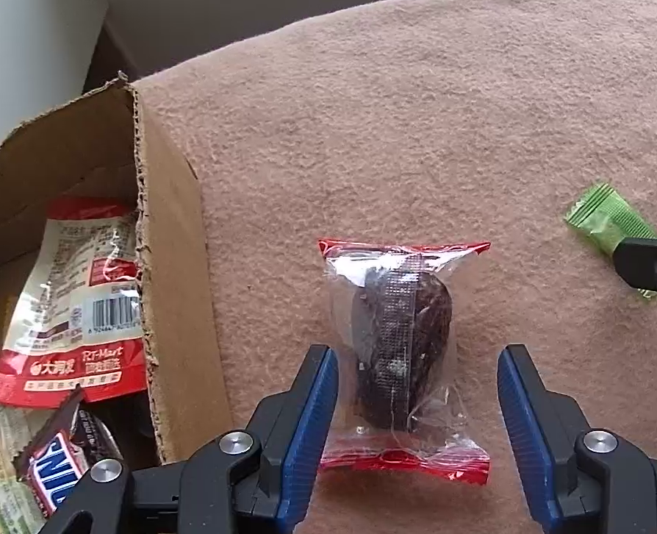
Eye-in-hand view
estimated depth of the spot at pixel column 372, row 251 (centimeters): 14
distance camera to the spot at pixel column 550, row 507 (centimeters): 6
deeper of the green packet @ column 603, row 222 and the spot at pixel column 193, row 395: green packet @ column 603, row 222
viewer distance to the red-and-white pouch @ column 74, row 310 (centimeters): 15
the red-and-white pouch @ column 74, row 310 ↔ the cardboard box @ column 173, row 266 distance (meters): 0.05
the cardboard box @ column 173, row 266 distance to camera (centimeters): 13
